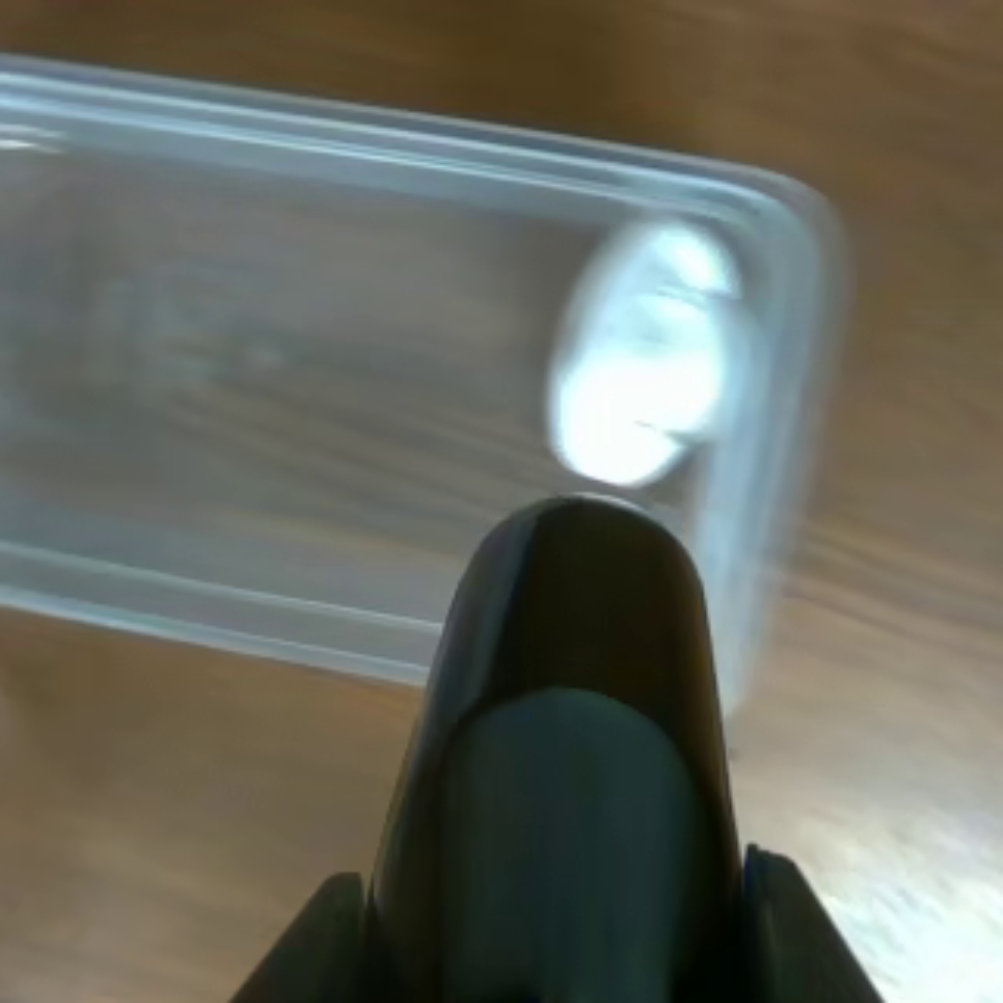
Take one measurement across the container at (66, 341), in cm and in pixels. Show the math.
Physical size ≈ 18.9 cm
Edges: (118, 624), (197, 85)
Apparent size = √((197 − 118)² + (624 − 85)²) = 545 px
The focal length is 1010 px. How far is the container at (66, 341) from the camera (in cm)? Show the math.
Distance = focal length × physical size ÷ apparent size = 1010 × 18.9 ÷ 545 = 35.0 cm
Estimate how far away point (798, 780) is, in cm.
35.6
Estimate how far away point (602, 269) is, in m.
0.325
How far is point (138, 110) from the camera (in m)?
0.330
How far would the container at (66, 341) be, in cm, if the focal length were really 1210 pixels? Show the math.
Distance = focal length × physical size ÷ apparent size = 1210 × 18.9 ÷ 545 = 42.0 cm
